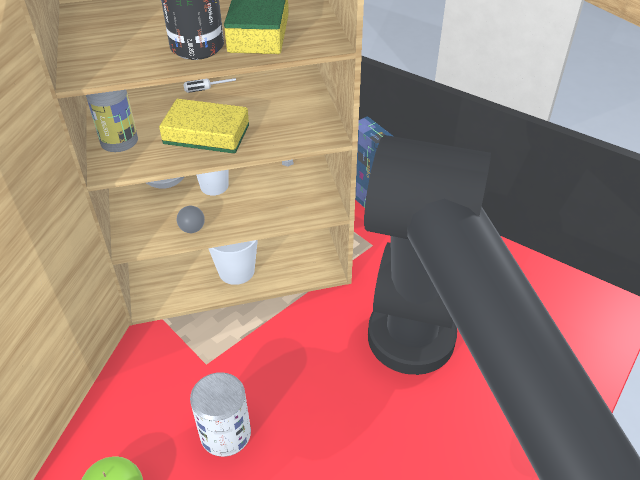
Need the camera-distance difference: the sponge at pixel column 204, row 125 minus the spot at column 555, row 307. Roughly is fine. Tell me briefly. Around -200 mm, I think.
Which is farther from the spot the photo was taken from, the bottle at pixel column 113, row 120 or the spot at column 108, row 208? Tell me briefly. I think the spot at column 108, row 208.
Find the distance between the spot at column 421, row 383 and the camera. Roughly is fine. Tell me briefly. Roughly 1059 mm.
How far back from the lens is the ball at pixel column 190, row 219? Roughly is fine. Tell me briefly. Roughly 1037 mm.
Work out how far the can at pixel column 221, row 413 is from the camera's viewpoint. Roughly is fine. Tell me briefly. Estimated at 902 mm.
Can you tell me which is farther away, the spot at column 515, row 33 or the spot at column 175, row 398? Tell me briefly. The spot at column 515, row 33, I'd say.
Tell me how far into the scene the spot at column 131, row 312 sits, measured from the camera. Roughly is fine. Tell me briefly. About 1148 mm from the camera.
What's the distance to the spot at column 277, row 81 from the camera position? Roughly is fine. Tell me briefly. Estimated at 1094 mm.
